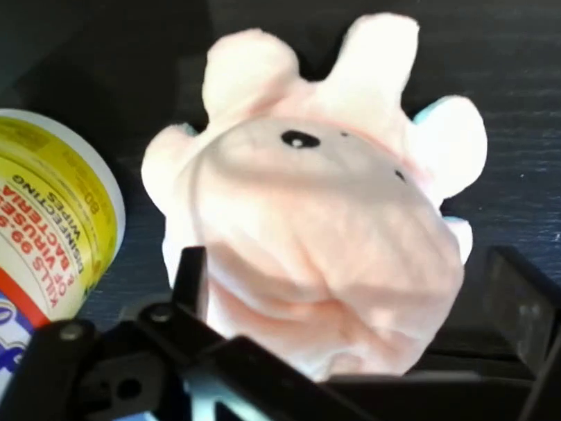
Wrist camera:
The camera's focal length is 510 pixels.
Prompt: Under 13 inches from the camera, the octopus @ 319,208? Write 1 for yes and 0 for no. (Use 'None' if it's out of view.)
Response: 1

